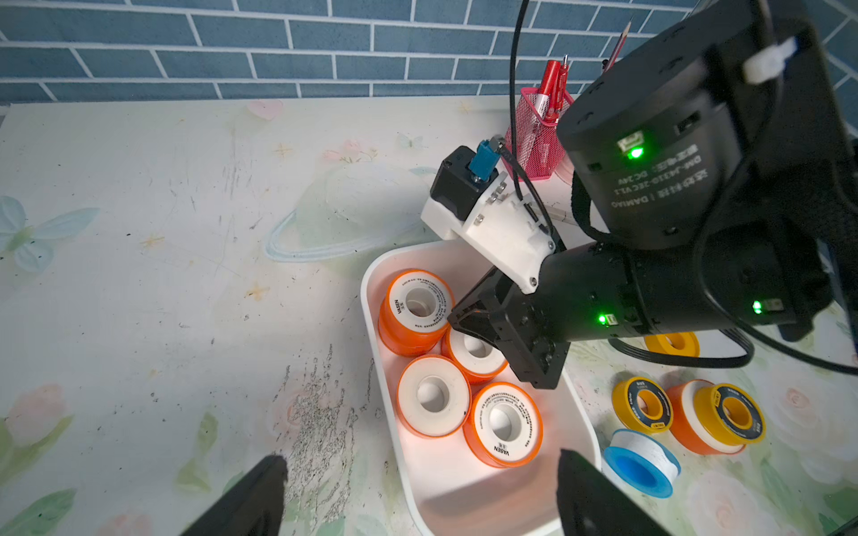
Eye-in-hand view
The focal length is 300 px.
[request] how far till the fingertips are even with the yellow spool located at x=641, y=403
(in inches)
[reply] The yellow spool located at x=641, y=403: 7.1 in.
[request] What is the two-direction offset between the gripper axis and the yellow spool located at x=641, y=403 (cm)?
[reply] The gripper should go 24.7 cm right and 17.1 cm down.
